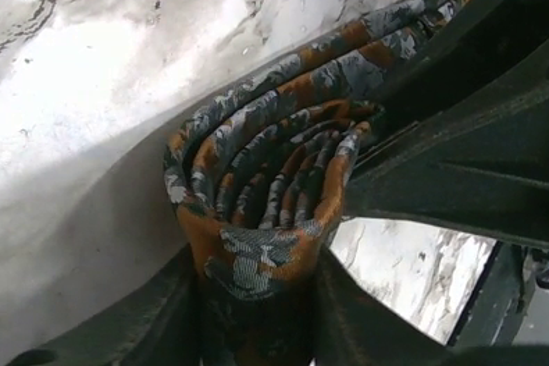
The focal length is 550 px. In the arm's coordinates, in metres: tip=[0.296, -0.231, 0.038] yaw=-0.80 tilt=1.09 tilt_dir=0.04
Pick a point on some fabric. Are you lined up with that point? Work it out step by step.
Fabric: pixel (257, 166)
Where the gripper would land, going straight down: (196, 241)
Error right in the picture ≈ 0.008 m
Error up in the picture ≈ 0.023 m
Picture right, in the arm's axes = (cos(yaw), sin(yaw)) = (cos(-0.80), sin(-0.80)) = (0.697, -0.717)
Picture up, in the arm's axes = (-sin(yaw), cos(yaw)) = (0.717, 0.697)
Move = error right · picture right + error up · picture up = 0.008 · (0.697, -0.717) + 0.023 · (0.717, 0.697) = (0.022, 0.010) m
Target = tip + move = (0.296, -0.231) + (0.022, 0.010) = (0.318, -0.221) m
Length of the move = √(0.022² + 0.010²) = 0.024 m
Lined up (within 0.02 m)? 0.024 ≥ 0.02, so no
